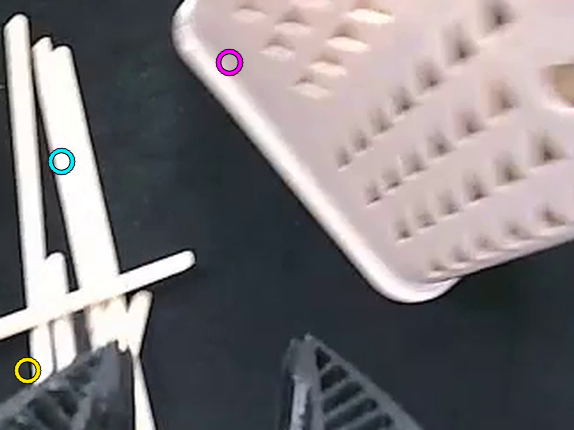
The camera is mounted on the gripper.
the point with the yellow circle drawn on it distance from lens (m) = 0.25
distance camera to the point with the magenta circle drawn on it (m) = 0.28
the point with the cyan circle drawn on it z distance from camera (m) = 0.27
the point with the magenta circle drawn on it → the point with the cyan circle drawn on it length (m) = 0.07
